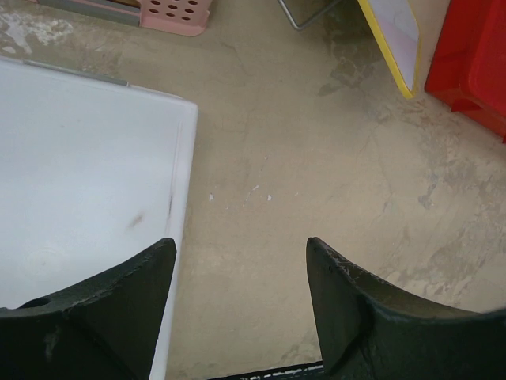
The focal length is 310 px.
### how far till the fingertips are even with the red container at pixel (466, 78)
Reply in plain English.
Only counting the approach direction, the red container at pixel (466, 78) is forward of the fingertip plane by 26.9 centimeters.

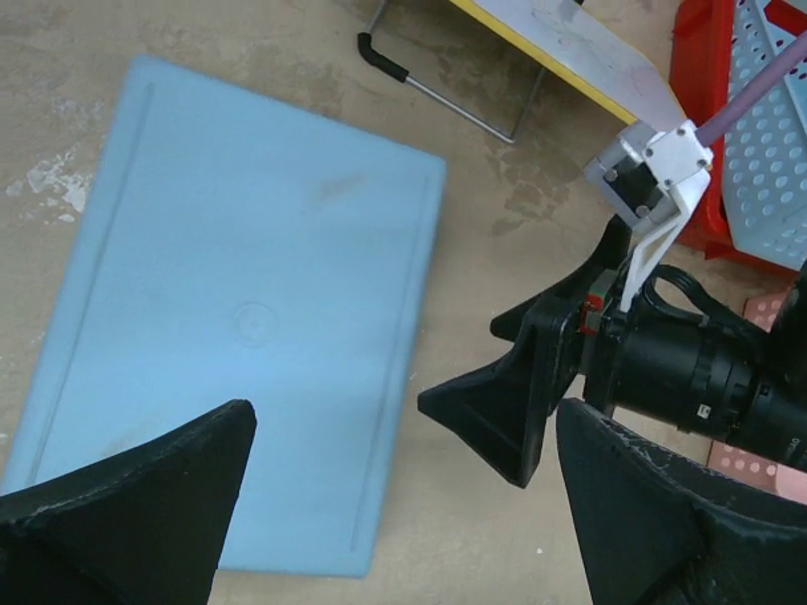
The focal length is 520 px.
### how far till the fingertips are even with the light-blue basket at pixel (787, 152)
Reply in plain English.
Only counting the approach direction, the light-blue basket at pixel (787, 152) is forward of the fingertip plane by 27.1 centimeters.

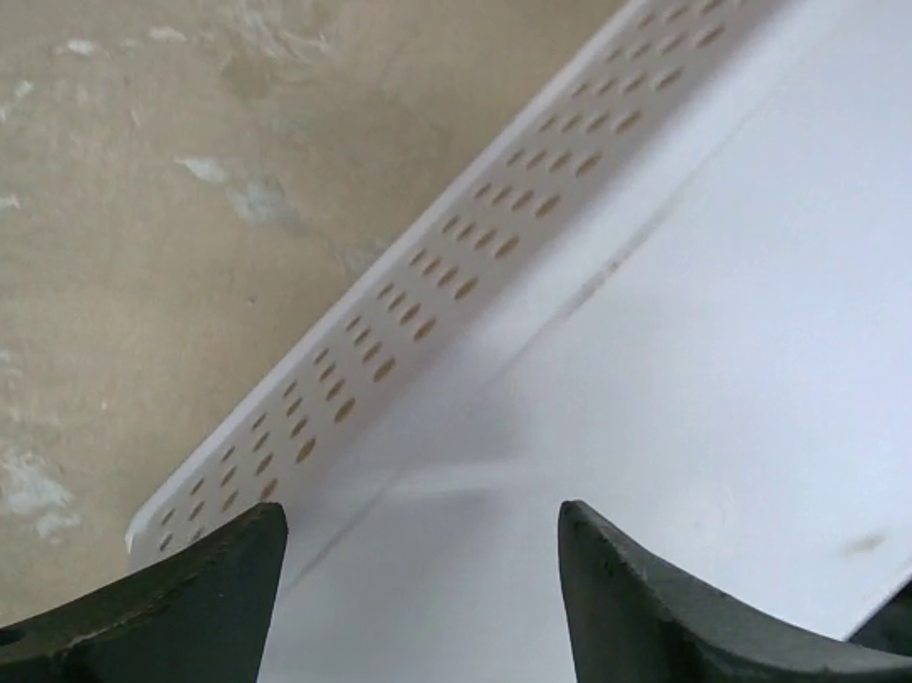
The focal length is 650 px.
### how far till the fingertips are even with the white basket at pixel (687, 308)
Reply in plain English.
Only counting the approach direction, the white basket at pixel (687, 308) is forward of the fingertip plane by 4.6 centimeters.

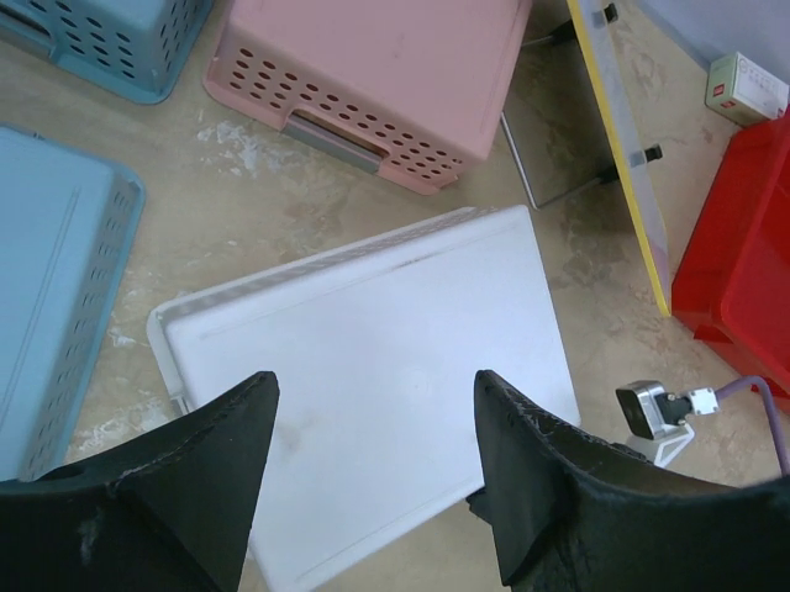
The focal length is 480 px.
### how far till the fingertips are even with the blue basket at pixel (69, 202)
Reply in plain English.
Only counting the approach direction, the blue basket at pixel (69, 202) is forward of the fingertip plane by 11.8 centimeters.

